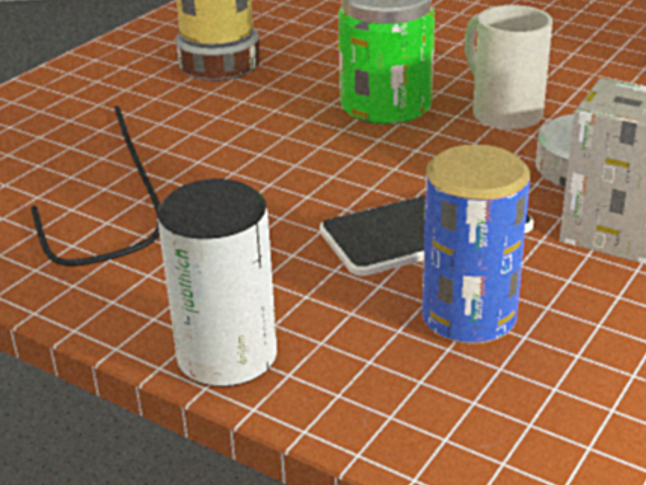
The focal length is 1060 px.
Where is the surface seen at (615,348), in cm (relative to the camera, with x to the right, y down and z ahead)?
(19.7, 7.1, 70.8)

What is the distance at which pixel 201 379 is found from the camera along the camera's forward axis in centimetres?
68.4

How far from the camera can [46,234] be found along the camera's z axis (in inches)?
33.31

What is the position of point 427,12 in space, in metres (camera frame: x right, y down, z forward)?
(0.094, -0.205, 0.948)

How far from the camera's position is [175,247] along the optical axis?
0.631m

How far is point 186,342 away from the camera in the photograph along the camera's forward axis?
673mm

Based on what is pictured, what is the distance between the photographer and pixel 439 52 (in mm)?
1123

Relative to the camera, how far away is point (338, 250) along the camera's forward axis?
2.637 feet

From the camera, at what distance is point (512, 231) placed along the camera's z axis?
67.0 cm

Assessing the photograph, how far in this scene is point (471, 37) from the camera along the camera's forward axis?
39.90 inches

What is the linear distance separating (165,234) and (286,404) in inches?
5.26

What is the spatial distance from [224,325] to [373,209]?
232mm
